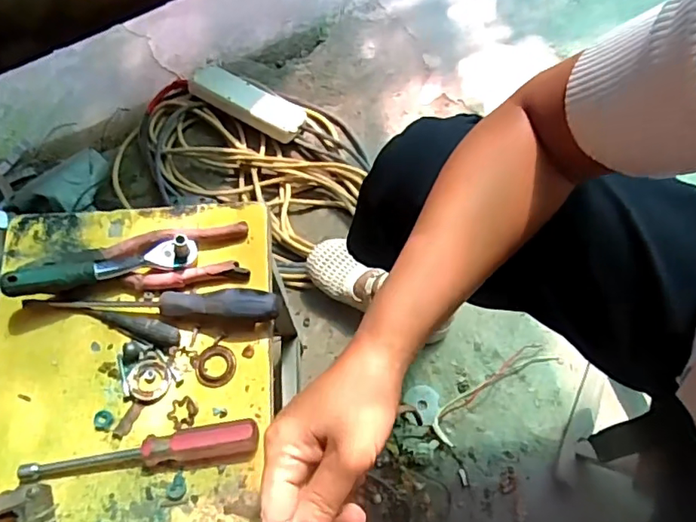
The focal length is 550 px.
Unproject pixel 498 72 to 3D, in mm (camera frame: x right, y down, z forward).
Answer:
(293, -369, 1076)

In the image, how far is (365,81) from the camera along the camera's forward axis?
1088 millimetres

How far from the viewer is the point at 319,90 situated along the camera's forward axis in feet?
3.574

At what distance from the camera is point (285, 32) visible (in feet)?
3.865

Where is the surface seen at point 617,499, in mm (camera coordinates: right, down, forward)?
(372, 329, 759)

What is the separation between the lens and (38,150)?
109.3 centimetres

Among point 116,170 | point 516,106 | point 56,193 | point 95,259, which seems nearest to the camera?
point 516,106

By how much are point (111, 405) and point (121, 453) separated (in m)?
0.042

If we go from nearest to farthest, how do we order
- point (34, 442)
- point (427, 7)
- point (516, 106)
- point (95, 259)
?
point (516, 106)
point (34, 442)
point (95, 259)
point (427, 7)

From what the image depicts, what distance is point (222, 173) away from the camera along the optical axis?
101.6 centimetres

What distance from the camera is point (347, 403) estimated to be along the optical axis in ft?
1.052

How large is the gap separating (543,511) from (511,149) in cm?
60.9

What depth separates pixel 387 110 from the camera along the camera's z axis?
106.9 cm

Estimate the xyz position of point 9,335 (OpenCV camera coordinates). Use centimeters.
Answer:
(-28.3, 6.2, 46.2)

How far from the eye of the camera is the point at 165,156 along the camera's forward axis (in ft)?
3.324

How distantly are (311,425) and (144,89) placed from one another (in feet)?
3.446

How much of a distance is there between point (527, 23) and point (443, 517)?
937 millimetres

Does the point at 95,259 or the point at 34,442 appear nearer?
the point at 34,442

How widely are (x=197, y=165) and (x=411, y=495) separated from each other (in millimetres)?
673

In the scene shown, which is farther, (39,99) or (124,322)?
(39,99)

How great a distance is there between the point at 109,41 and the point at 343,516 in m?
1.169

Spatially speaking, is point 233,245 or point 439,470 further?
point 439,470

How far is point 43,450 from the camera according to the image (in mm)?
427
